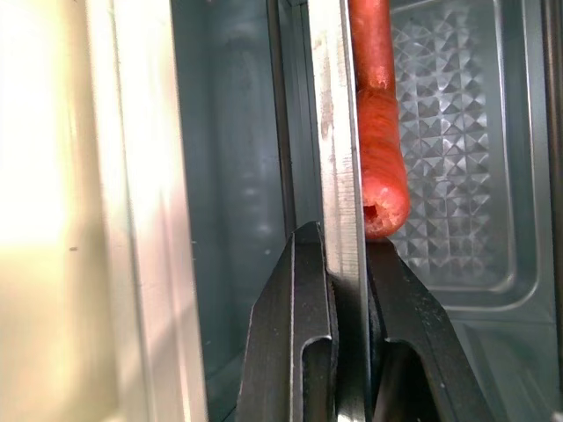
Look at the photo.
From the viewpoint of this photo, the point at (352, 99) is 6.6 cm away.
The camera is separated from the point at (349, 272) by 6.7 cm.
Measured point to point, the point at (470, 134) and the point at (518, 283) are 12.3 cm apart.
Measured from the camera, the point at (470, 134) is 26.9 cm away.
